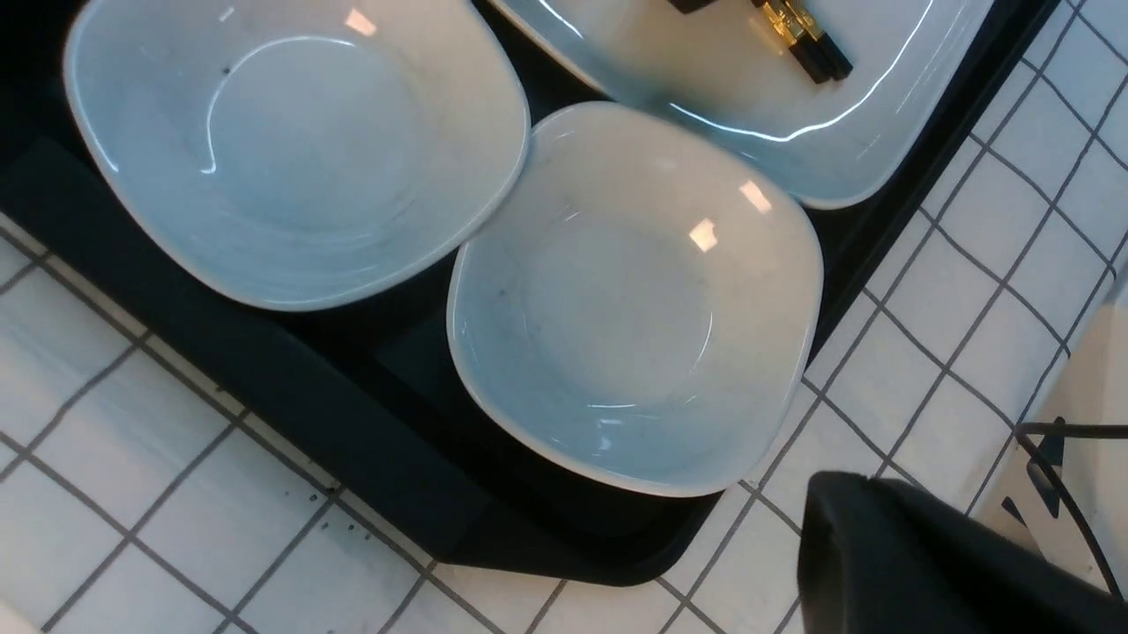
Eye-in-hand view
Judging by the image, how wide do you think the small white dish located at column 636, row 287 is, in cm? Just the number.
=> 12.1
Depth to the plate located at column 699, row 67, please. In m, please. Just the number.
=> 0.313
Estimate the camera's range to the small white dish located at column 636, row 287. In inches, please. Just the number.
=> 11.6
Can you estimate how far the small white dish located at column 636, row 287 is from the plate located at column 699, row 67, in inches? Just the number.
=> 3.7
